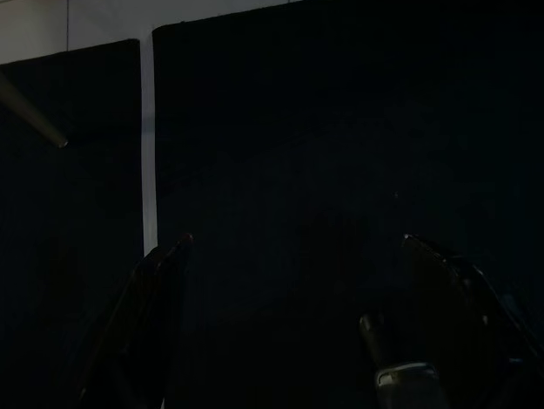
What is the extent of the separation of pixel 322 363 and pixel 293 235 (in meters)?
0.226

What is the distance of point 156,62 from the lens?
75.6 centimetres

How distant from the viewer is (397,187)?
2.073 ft

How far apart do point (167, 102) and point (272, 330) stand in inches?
19.73

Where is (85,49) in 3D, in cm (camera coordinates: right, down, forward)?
(-42.7, -35.5, 79.5)

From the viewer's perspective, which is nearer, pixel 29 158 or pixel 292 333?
pixel 292 333

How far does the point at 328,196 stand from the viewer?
2.129 ft

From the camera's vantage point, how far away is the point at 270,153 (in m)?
0.679

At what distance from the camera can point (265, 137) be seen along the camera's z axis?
68.6 centimetres

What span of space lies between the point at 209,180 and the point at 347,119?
0.291 metres

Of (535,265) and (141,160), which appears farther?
(141,160)

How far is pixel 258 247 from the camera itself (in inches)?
25.59

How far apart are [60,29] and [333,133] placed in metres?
0.693

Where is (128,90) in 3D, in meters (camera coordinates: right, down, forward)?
(-0.313, -0.248, 0.758)

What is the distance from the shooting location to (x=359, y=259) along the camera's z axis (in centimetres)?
62.0

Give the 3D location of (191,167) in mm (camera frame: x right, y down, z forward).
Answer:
(-159, -73, 696)

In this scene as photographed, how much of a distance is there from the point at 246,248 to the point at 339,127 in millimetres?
289

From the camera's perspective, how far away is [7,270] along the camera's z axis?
2.368ft

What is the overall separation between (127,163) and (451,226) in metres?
0.638

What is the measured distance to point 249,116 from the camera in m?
0.698
